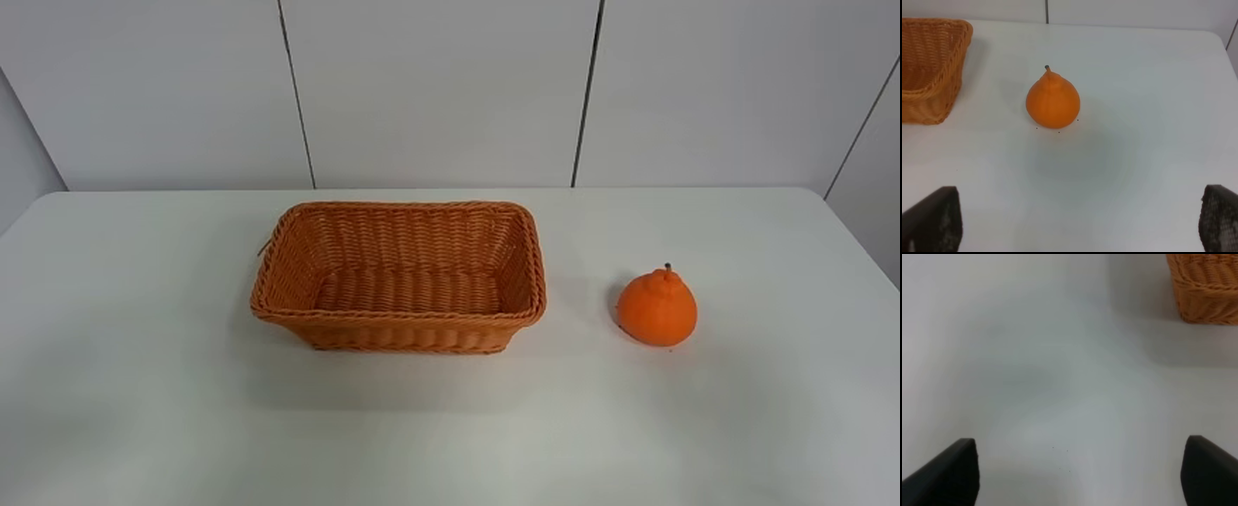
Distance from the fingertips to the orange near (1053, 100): 35.0 cm.
